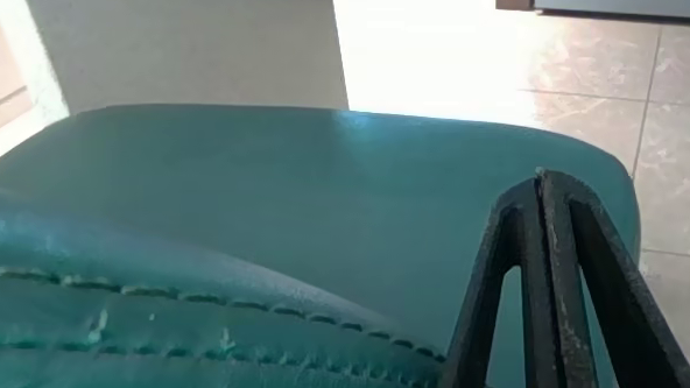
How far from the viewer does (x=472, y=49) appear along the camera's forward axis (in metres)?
2.048

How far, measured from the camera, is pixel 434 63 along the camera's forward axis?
6.563ft

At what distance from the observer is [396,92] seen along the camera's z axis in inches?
73.93

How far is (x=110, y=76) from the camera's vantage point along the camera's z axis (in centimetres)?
83.1

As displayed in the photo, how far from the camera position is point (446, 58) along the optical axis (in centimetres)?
202.0

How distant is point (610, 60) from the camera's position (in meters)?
1.905

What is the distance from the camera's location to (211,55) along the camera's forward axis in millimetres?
970

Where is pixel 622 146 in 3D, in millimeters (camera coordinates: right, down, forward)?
(598, -104, 1552)

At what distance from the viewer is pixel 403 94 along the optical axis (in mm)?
1874

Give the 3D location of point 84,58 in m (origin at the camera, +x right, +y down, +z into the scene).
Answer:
(-0.247, -0.130, 0.796)

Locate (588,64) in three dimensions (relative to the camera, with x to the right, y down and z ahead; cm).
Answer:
(63.6, -34.0, 190.6)

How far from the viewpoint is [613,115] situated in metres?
1.672
